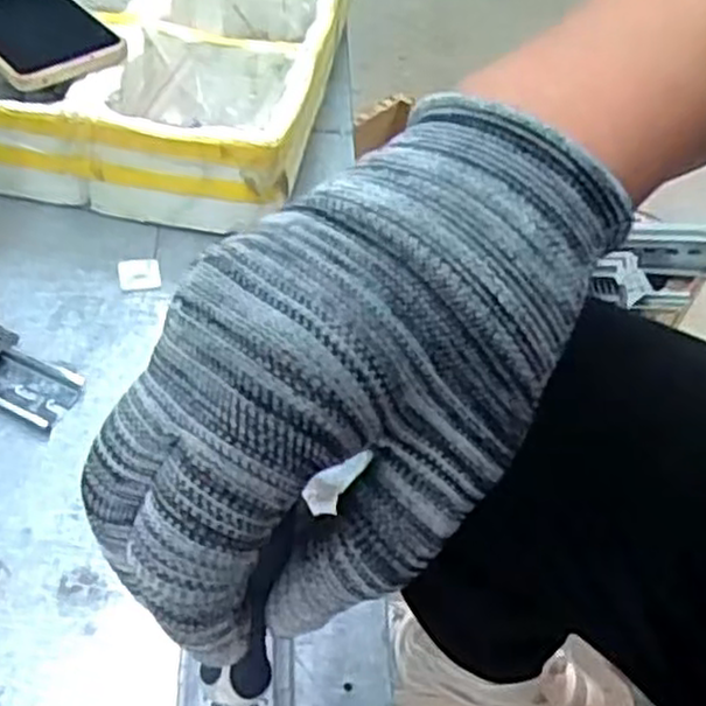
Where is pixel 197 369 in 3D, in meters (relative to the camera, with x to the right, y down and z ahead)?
(-0.030, 0.003, 0.165)

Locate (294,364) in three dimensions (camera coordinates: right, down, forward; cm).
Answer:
(-1.1, 0.2, 15.6)

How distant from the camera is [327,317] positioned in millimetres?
161

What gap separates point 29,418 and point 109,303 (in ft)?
0.297

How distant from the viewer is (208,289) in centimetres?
16.9

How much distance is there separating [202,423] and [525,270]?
75 mm

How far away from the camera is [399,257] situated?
6.77 inches

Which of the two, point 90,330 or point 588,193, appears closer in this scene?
point 588,193

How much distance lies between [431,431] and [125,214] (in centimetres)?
40.3

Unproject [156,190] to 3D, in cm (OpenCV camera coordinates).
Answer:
(-12.0, -10.0, 51.5)

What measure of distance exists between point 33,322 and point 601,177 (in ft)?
1.181

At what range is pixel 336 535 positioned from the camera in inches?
7.39

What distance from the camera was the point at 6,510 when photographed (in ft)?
1.278

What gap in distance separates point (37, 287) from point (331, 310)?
1.222 feet

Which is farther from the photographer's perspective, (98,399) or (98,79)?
(98,79)

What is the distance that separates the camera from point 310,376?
157 mm

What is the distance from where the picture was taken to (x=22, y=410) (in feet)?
1.404

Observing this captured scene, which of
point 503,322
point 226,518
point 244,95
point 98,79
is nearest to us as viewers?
point 226,518

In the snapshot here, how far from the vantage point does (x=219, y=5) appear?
0.640m

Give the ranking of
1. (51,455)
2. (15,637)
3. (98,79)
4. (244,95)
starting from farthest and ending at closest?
(244,95) > (98,79) > (51,455) > (15,637)

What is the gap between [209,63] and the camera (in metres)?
0.572

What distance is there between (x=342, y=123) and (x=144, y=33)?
0.535 feet
